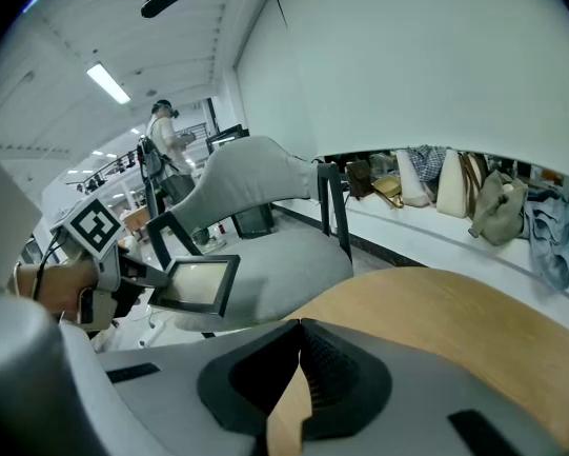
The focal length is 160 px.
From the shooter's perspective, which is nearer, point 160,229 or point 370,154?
point 160,229

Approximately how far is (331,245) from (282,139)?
1.757 meters

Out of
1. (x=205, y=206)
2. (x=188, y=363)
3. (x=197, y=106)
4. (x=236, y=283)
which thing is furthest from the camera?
(x=197, y=106)

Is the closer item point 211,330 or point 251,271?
point 211,330

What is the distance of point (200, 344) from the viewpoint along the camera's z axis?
0.065 meters

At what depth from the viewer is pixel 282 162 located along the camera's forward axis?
552mm

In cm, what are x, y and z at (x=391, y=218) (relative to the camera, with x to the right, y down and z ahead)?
(53.4, -5.5, 68.8)

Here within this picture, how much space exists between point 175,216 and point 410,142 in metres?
1.062

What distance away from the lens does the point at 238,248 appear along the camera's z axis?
52.8 centimetres

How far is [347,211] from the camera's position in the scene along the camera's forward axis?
3.223 ft

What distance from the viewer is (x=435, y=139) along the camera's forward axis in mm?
487

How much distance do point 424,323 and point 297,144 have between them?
5.664 feet

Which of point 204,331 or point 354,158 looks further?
point 354,158

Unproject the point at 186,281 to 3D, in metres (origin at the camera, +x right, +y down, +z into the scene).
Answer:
(-0.174, 0.091, 0.251)

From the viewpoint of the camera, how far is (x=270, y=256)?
41.2 centimetres

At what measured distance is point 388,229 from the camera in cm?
73.3

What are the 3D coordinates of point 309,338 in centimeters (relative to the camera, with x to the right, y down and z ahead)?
(1.4, 6.8, 8.4)

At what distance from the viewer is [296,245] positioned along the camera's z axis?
1.424 ft

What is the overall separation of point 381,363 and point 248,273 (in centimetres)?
34.0

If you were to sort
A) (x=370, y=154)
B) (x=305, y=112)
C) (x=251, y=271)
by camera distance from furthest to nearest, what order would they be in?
(x=305, y=112)
(x=370, y=154)
(x=251, y=271)

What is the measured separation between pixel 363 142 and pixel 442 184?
0.594 m

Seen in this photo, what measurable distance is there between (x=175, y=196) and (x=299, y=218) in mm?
1313

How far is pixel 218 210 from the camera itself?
0.583 metres
